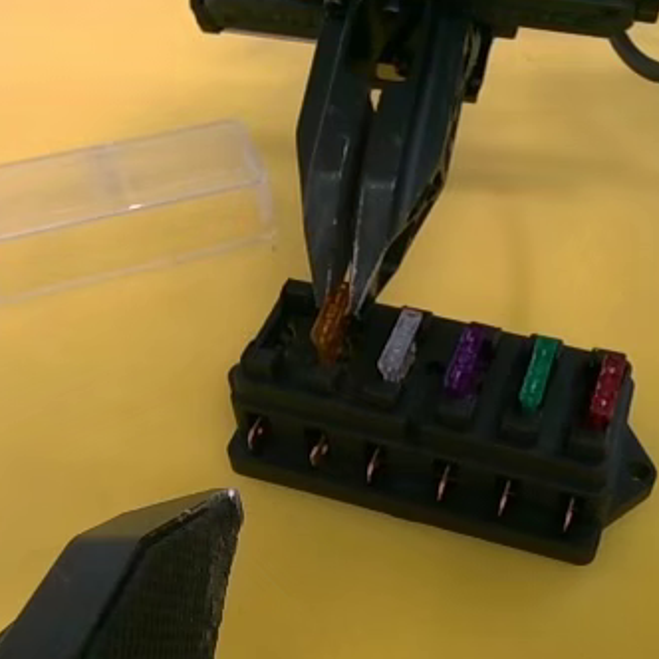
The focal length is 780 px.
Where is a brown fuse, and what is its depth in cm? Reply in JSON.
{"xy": [332, 320], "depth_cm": 16.8}
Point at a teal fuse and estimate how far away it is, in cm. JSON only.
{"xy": [542, 346], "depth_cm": 17.5}
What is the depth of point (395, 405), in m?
0.169
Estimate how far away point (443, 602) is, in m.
0.175
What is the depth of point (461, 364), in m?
0.170
